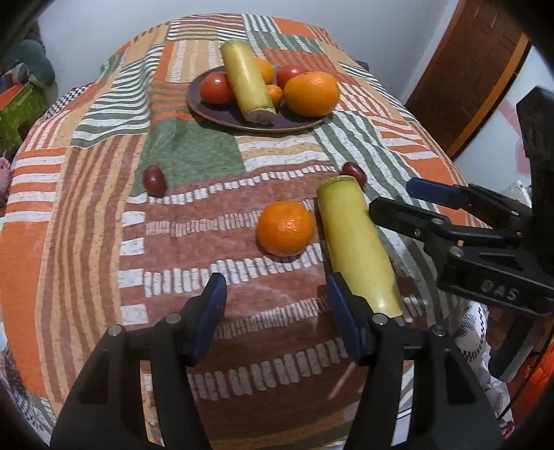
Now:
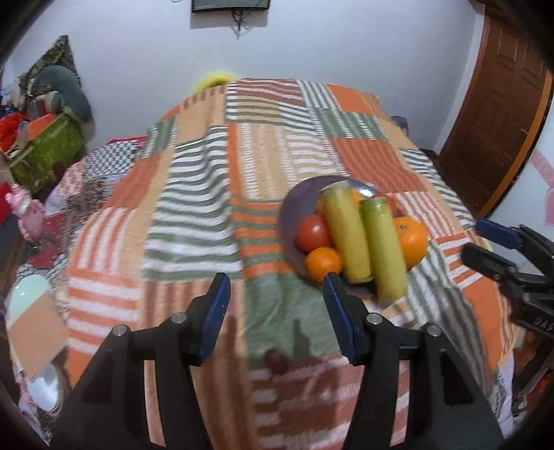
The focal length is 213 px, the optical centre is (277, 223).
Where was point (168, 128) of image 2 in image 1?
[118, 59]
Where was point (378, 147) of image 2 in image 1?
[314, 57]
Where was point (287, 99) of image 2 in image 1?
[228, 25]
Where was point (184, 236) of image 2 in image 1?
[111, 113]
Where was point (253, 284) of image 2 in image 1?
[155, 128]
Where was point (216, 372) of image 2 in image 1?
[101, 202]
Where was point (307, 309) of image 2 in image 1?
[200, 143]
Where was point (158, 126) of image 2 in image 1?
[110, 61]
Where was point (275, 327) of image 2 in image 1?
[164, 156]
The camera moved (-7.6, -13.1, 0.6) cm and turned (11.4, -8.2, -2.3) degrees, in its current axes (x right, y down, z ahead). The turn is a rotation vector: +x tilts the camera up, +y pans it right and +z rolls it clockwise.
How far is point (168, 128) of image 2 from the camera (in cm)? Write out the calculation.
Match in image 1: (118, 59)
Lens distortion: too large to triangulate
Depth ≈ 40.5 cm
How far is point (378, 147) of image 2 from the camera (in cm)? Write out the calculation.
Match in image 1: (314, 57)
Lens distortion: too large to triangulate
Depth ≈ 43.4 cm
